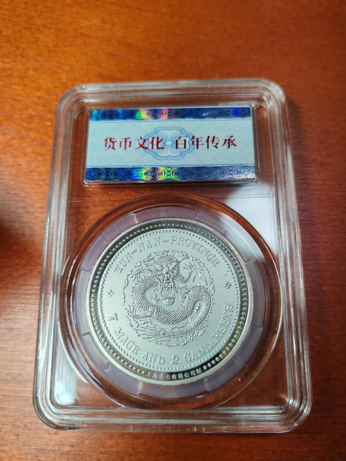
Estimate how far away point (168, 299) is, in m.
0.085
